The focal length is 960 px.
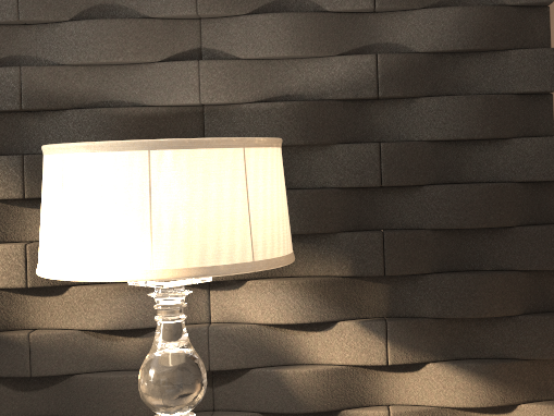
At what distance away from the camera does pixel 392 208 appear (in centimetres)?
217

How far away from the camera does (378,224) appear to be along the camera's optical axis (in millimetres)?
2175

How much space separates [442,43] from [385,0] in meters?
0.16

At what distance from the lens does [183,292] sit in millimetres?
1776

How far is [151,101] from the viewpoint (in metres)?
2.18

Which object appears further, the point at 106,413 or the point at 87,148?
the point at 106,413

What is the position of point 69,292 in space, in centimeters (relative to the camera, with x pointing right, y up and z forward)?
(-47, -19, 221)

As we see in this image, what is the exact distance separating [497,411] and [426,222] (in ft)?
1.50

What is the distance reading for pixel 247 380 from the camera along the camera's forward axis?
7.20 ft

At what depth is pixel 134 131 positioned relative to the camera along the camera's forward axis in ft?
7.10

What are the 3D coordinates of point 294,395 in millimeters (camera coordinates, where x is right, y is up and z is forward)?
(40, -417, 2161)

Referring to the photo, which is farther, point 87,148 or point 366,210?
point 366,210

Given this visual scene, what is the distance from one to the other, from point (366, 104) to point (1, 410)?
3.53ft

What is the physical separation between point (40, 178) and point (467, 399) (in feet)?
3.52

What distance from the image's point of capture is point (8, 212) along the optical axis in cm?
223

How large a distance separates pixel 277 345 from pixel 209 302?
0.60 ft

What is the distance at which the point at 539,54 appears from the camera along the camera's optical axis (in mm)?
2090

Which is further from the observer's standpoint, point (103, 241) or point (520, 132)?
point (520, 132)

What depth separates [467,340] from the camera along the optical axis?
217cm

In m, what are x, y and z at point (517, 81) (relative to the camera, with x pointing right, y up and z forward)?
(0.54, 0.28, 2.11)

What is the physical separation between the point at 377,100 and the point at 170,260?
79cm
